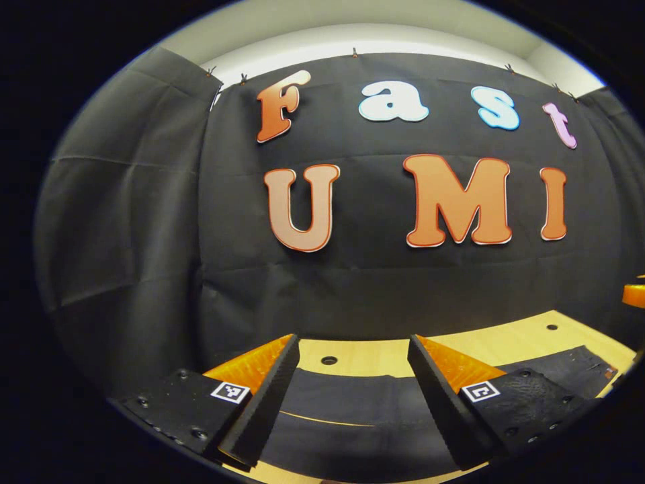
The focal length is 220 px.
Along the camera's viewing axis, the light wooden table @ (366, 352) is 705 millimeters out.
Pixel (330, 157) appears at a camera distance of 714 millimeters.
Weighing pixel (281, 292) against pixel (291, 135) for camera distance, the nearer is pixel (291, 135).
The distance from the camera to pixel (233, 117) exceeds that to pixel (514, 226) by 289 millimeters.
